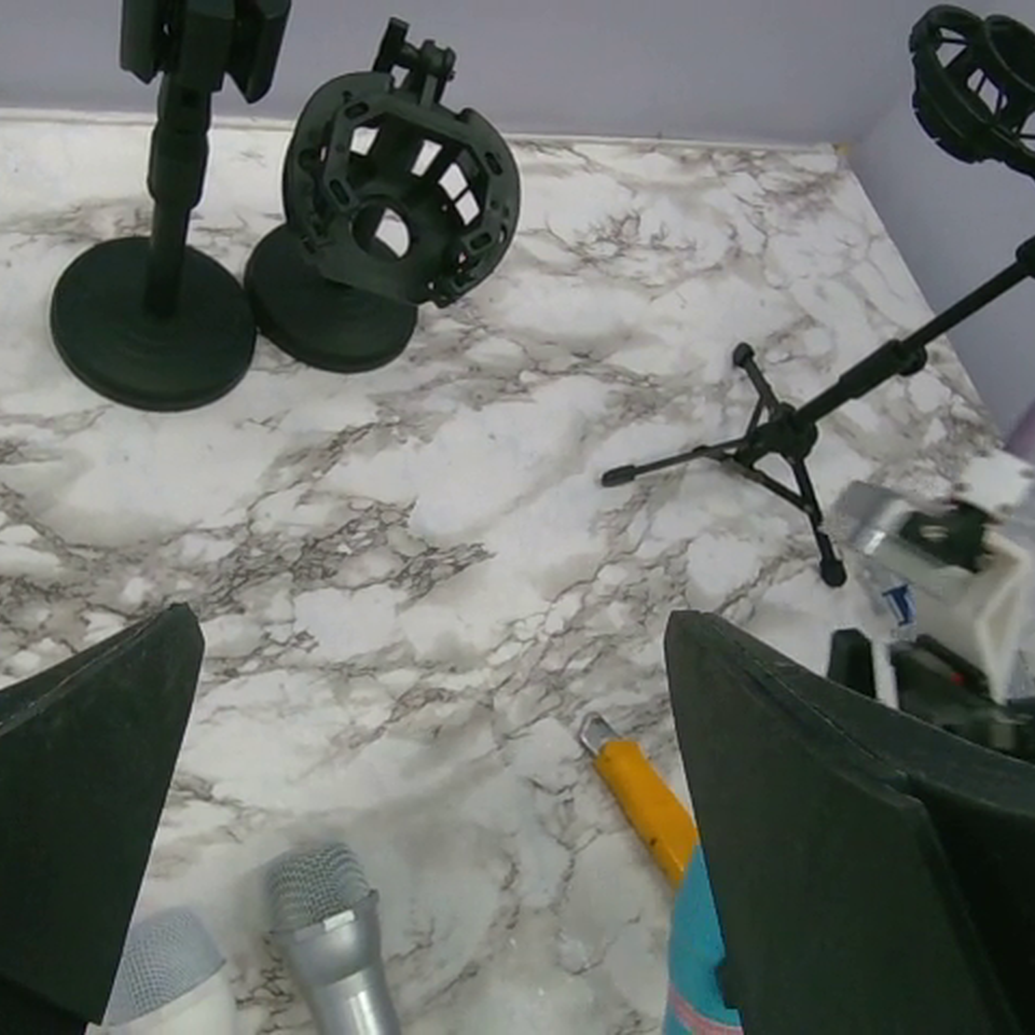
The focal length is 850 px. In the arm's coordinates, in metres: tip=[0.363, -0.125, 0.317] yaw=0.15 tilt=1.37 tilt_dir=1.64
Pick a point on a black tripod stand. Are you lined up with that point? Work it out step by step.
Black tripod stand: at (992, 102)
Where the gripper would land if lowered vertically: (220, 836)
Error right in the picture ≈ 0.283 m
Error up in the picture ≈ 0.316 m
Picture right, in the arm's axes = (cos(yaw), sin(yaw)) = (cos(0.15), sin(0.15)) = (0.989, 0.149)
Picture up, in the arm's axes = (-sin(yaw), cos(yaw)) = (-0.149, 0.989)
Move = error right · picture right + error up · picture up = 0.283 · (0.989, 0.149) + 0.316 · (-0.149, 0.989) = (0.233, 0.355) m
Goal = tip + move = (0.363, -0.125) + (0.233, 0.355) = (0.596, 0.230) m
Distance to move = √(0.233² + 0.355²) = 0.425 m
Lined up (within 0.02 m)? 0.425 ≥ 0.02, so no
